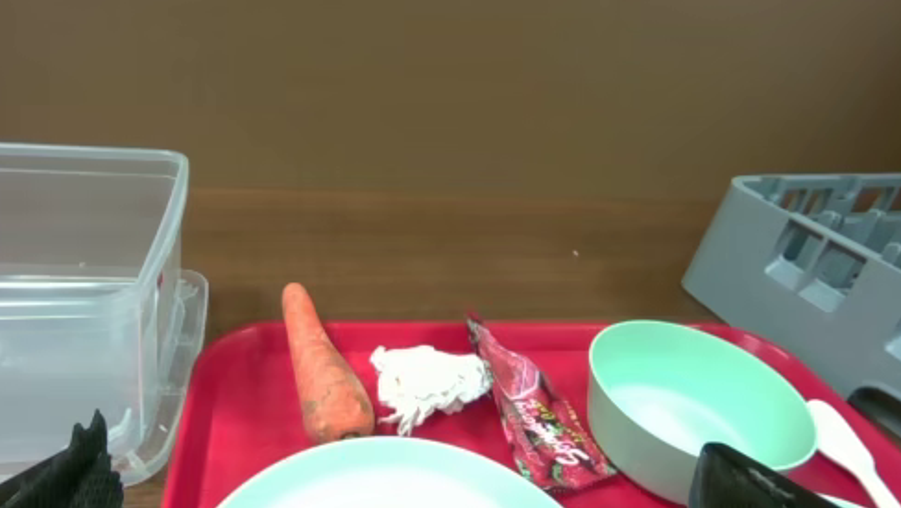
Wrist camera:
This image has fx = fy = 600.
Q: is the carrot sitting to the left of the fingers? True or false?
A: True.
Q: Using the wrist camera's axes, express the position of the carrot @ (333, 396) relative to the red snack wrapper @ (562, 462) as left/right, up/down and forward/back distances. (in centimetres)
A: Left: 12.2 cm, up: 3.9 cm, back: 1.1 cm.
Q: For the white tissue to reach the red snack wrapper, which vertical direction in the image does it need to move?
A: Down.
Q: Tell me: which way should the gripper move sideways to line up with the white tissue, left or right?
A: Right.
